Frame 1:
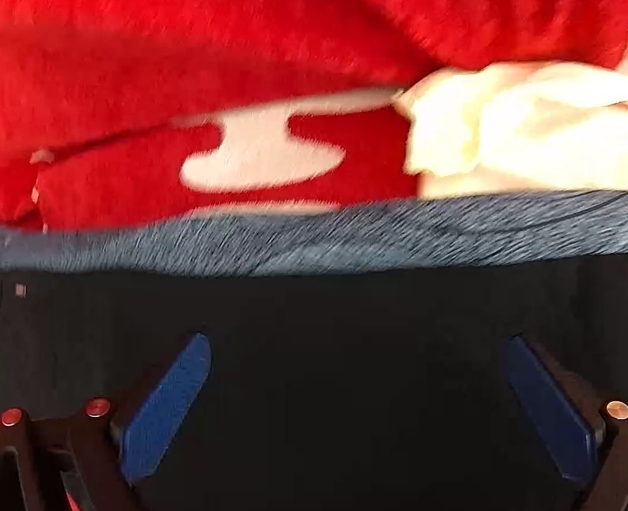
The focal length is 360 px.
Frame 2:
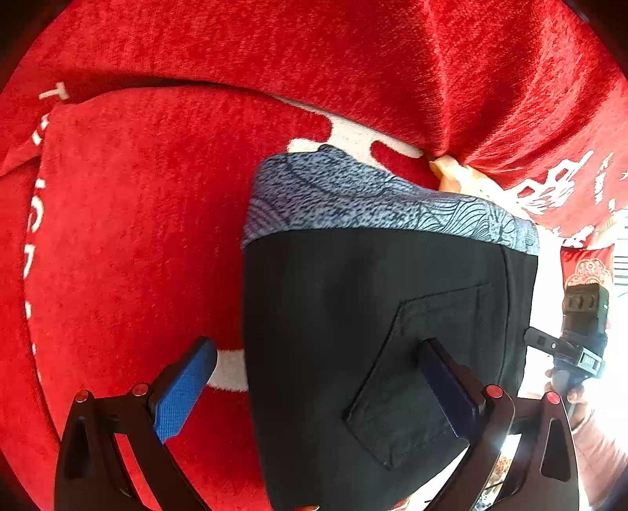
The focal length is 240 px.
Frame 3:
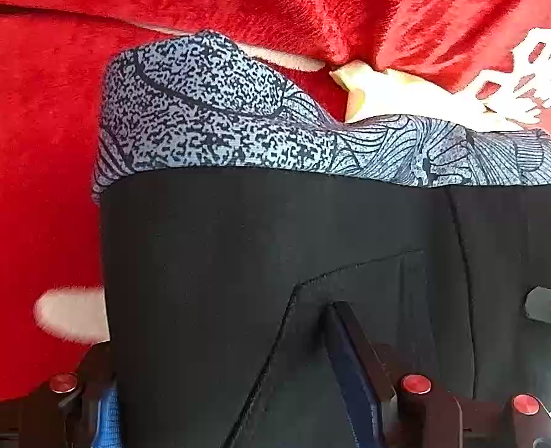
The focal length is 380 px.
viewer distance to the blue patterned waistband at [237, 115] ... 12.1 centimetres.
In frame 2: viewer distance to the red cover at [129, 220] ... 11.0 centimetres.
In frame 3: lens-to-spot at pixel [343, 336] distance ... 11.2 centimetres.
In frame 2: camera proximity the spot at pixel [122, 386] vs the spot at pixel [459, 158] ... The spot at pixel [122, 386].
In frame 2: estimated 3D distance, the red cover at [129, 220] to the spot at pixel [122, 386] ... 10.3 centimetres.
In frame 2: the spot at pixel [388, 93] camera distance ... 12.4 centimetres.
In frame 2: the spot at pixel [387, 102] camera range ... 13.4 centimetres.
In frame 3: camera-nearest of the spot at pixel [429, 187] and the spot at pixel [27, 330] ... The spot at pixel [27, 330].
